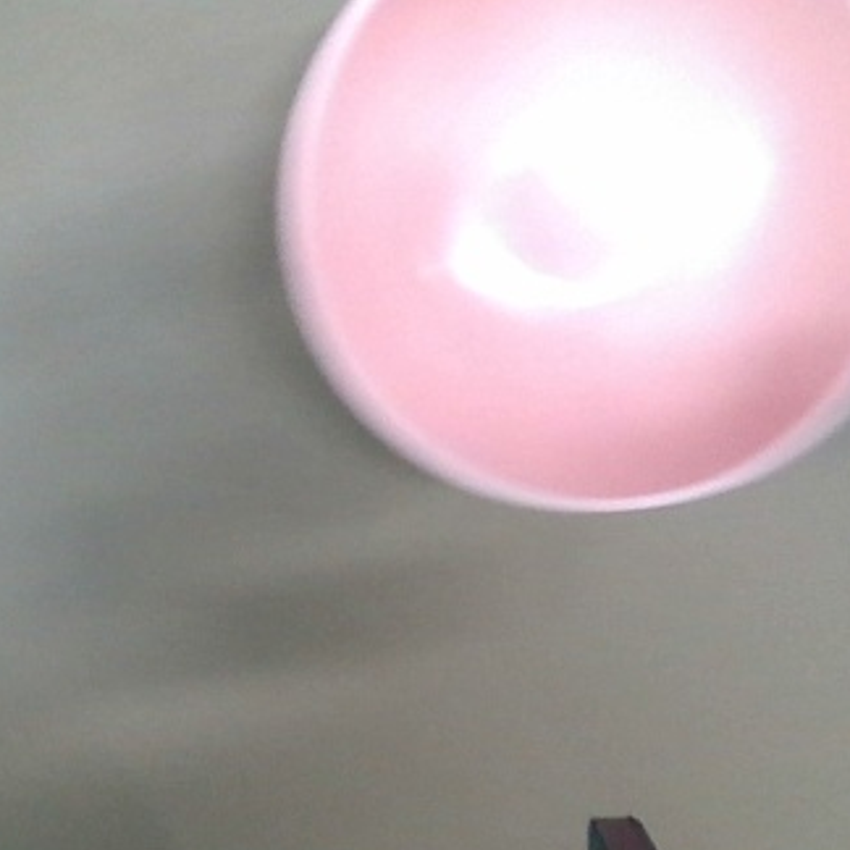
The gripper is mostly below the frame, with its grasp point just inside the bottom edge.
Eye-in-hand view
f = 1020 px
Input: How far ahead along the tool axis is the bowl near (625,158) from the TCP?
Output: Roughly 11.2 cm.
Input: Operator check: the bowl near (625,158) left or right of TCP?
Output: Right.
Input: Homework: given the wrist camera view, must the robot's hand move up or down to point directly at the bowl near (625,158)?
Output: Up.
